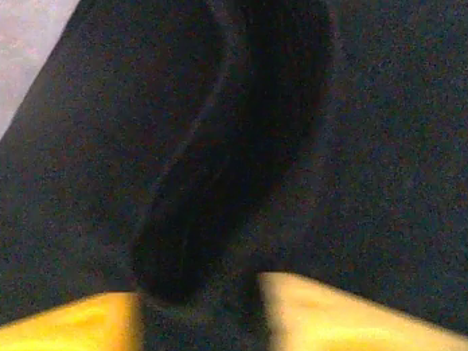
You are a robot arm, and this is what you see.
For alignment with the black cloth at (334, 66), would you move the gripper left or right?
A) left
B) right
B
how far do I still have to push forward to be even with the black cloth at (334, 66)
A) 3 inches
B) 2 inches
B
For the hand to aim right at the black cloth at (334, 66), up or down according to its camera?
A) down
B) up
B
